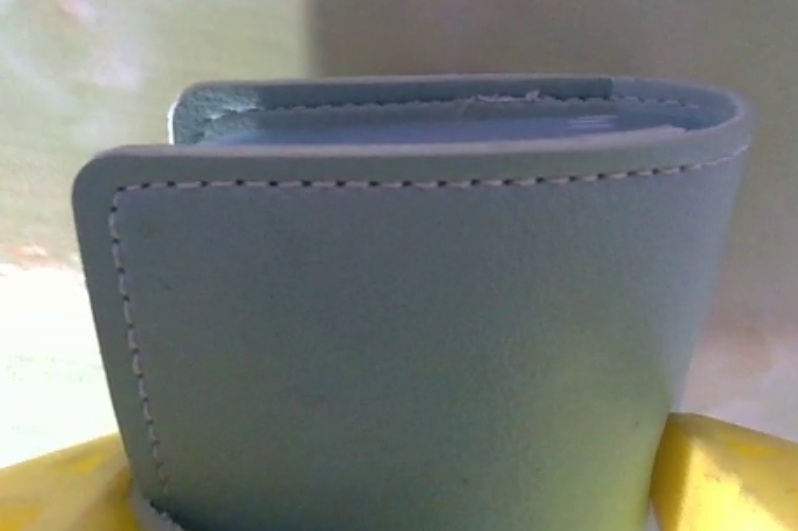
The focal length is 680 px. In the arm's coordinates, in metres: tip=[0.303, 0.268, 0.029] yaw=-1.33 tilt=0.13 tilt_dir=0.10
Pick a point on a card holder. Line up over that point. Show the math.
Card holder: at (414, 360)
Going straight down, the gripper lands at: (414, 454)
Gap right in the picture ≈ -0.001 m
Gap up in the picture ≈ 0.027 m
Picture right, in the arm's axes = (cos(yaw), sin(yaw)) = (cos(-1.33), sin(-1.33)) = (0.238, -0.971)
Picture up, in the arm's axes = (-sin(yaw), cos(yaw)) = (0.971, 0.238)
Move = gap right · picture right + gap up · picture up = -0.001 · (0.238, -0.971) + 0.027 · (0.971, 0.238) = (0.026, 0.007) m
New position = tip + move = (0.303, 0.268) + (0.026, 0.007) = (0.329, 0.275) m
Distance to move = √(0.026² + 0.007²) = 0.027 m
Lined up already (within 0.02 m)? 0.027 ≥ 0.02, so no
